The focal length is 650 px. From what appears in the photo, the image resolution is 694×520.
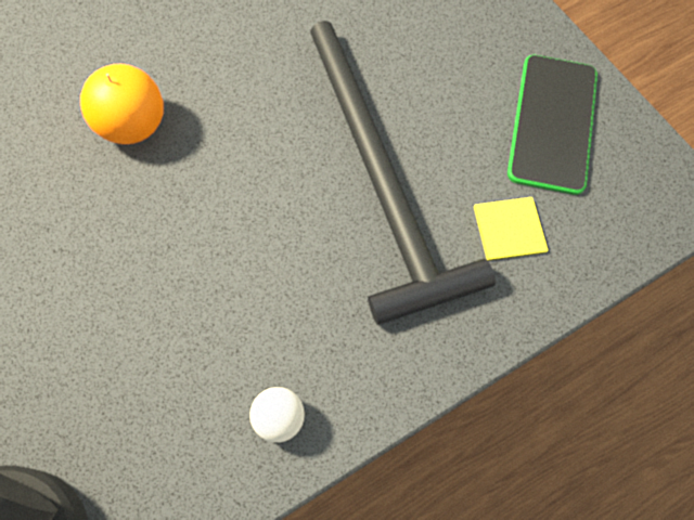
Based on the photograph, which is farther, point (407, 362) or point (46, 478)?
point (407, 362)

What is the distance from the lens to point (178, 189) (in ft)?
2.062

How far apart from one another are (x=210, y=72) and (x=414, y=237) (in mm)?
286

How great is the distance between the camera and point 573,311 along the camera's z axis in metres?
0.584

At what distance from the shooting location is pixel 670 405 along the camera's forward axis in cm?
118.9

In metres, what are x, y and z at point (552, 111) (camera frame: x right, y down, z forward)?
(0.206, -0.150, 0.657)

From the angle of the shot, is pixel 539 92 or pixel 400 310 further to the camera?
pixel 539 92

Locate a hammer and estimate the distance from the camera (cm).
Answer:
(394, 203), 59.6 cm

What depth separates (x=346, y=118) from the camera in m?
0.643

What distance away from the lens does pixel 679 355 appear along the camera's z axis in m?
1.225

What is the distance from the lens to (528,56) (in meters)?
0.683

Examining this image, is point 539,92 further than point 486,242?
Yes

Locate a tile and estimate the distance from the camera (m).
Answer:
[510, 229], 0.609 m

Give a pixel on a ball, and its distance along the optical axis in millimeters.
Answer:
[277, 415], 505 millimeters

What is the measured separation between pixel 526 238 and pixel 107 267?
38.5 cm

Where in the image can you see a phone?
(553, 125)

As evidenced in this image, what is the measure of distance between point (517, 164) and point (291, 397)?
12.29 inches

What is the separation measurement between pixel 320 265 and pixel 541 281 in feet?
0.662

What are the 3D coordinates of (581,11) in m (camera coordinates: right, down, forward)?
(0.553, -0.586, 1.543)

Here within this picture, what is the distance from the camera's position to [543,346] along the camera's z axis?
572mm

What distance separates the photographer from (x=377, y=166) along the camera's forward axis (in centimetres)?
61.1
